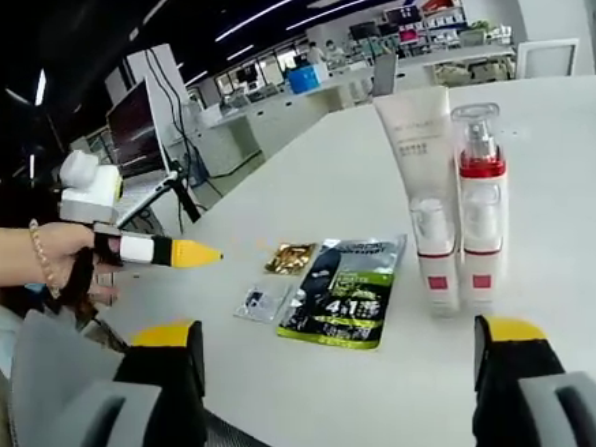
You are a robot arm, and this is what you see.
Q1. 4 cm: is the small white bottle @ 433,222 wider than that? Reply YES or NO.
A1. NO

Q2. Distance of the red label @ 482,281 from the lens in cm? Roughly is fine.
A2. 19 cm

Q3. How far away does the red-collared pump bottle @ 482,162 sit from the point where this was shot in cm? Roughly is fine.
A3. 19 cm

